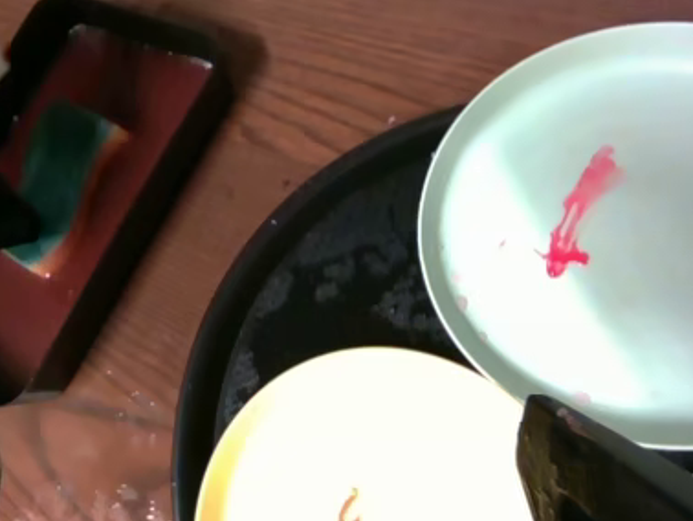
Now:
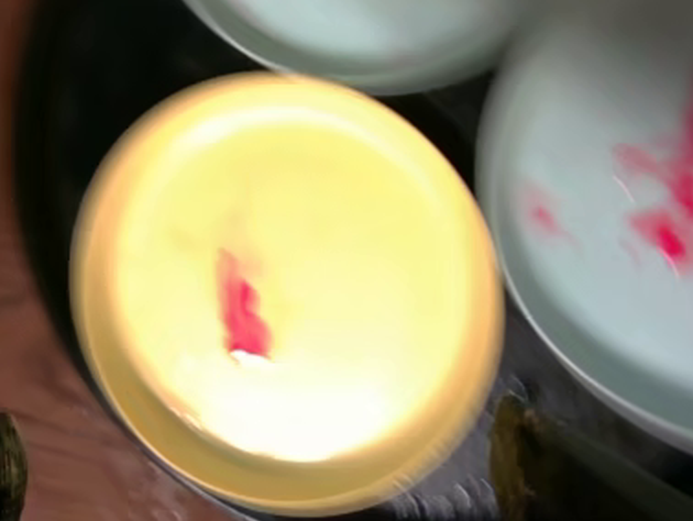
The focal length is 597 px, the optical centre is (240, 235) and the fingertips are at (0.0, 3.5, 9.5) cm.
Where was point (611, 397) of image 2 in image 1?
out of view
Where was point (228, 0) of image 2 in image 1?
[451, 287]
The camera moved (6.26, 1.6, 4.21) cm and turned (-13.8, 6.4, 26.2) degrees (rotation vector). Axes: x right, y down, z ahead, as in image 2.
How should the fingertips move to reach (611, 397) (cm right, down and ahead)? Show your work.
Match in image 1: out of view, so can't triangulate
Estimated depth ≈ 21.5 cm
Right of the camera ≈ 13.5 cm
Down from the camera ≈ 5.9 cm
From the fingertips = (right, down, depth) - fingertips = (13.5, 5.9, 21.5) - (0.0, 3.5, 9.5) = (13.5, 2.4, 12.0) cm
Between the fingers? no
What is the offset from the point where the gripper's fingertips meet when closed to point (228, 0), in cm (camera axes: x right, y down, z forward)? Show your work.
Match in image 1: (451, 287)
Lens distortion: small
Without the rotation = (451, 287) rotated by (13.8, -6.4, -26.2) degrees = (354, 64)
Parallax in x = 354 - 228 = 126 px
Pixels from centre = 354 - 240 = 114 px
Depth = (focal length · move right - pixels from centre · move ahead) / parallax = (597 · 6.26 - 114 · 4.21) / 126 = (3737.22 - 479.94) / 126 = 3257.28 / 126 = 25.9 cm
Right of the camera = (x - centre x) · depth / focal length = (228 - 240) · 25.9 / 597 = -0.5 cm
Down from the camera = (y - centre y) · depth / focal length = (0 - 235) · 25.9 / 597 = -10.2 cm
From the fingertips = (right, down, depth) - fingertips = (-0.5, -10.2, 25.9) - (0.0, 3.5, 9.5) = (-0.5, -13.7, 16.4) cm
Between the fingers? no
